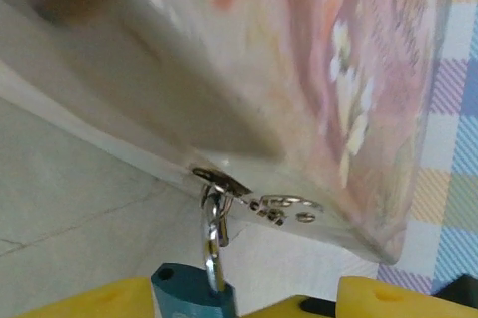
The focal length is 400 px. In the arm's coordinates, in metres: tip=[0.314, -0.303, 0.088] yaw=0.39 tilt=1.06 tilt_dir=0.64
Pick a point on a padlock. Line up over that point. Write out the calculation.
Padlock: pixel (195, 312)
Spot straight below the gripper: (58, 233)
Gap right in the picture ≈ 0.005 m
Gap up in the picture ≈ -0.015 m
Picture right, in the arm's axes = (cos(yaw), sin(yaw)) = (cos(0.39), sin(0.39)) = (0.925, 0.380)
Picture up, in the arm's axes = (-sin(yaw), cos(yaw)) = (-0.380, 0.925)
Move = gap right * picture right + gap up * picture up = 0.005 * (0.925, 0.380) + (-0.015) * (-0.380, 0.925) = (0.010, -0.012) m
New position = tip + move = (0.314, -0.303) + (0.010, -0.012) = (0.324, -0.315) m
Length of the move = sqrt(0.010^2 + (-0.012)^2) = 0.016 m
Already lined up (within 0.02 m)? 0.016 < 0.02, so yes
